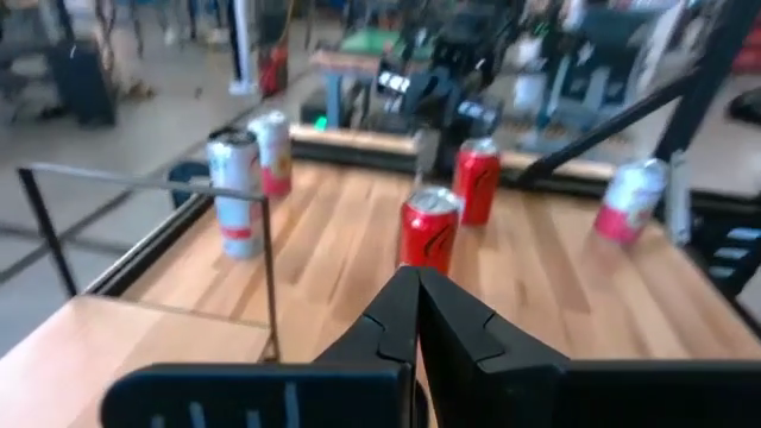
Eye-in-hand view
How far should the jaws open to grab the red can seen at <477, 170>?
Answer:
about 6.3 centimetres
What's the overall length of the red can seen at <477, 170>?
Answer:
about 12.7 centimetres
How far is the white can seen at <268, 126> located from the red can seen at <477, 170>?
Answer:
about 31.4 centimetres
